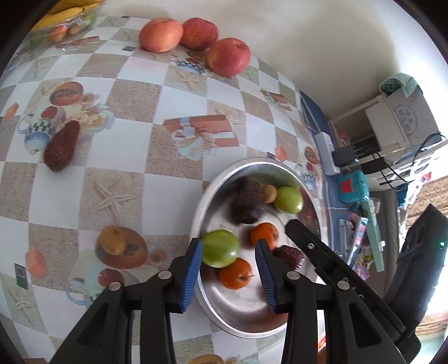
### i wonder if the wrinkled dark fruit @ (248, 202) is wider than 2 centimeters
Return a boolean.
true

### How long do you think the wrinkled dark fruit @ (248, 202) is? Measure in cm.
5.4 centimeters

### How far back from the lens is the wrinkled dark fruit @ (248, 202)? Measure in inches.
7.5 inches

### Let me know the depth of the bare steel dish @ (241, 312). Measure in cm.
17.9 centimeters

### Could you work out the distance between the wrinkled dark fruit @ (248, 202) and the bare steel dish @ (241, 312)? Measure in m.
0.138 meters

